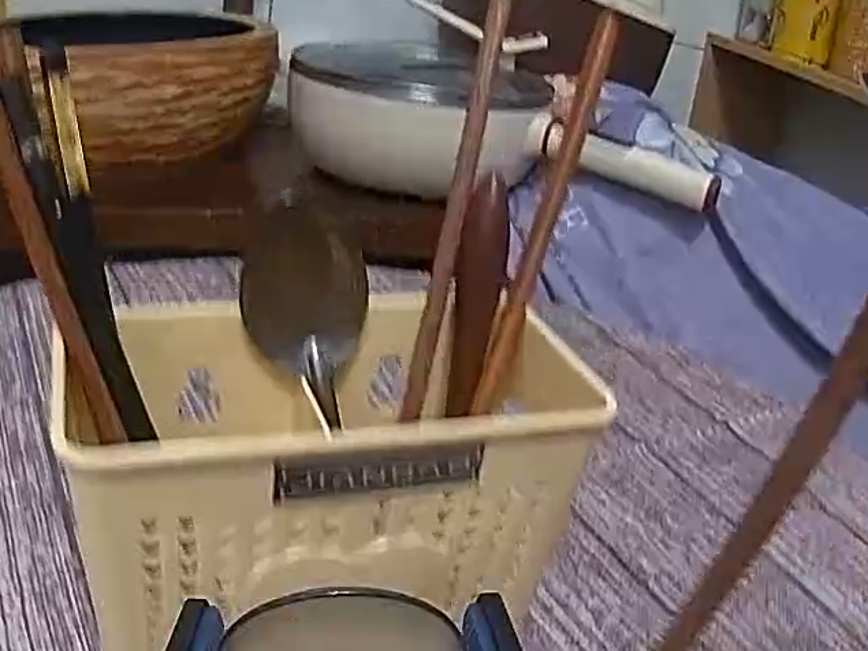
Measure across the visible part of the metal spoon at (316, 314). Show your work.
True span ≈ 3.8 cm
Opposite edges: (239, 297), (363, 325)
Apparent span = √((363 − 239)² + (325 − 297)²) = 127 px
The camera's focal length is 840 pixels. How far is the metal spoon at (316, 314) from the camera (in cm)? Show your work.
Depth = focal length × true span ÷ apparent span = 840 × 3.8 ÷ 127 = 25.1 cm
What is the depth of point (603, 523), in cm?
41.7
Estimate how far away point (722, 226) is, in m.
0.76
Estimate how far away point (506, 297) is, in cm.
25.5
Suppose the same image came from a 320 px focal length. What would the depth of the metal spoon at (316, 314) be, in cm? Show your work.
Depth = focal length × true span ÷ apparent span = 320 × 3.8 ÷ 127 = 9.6 cm
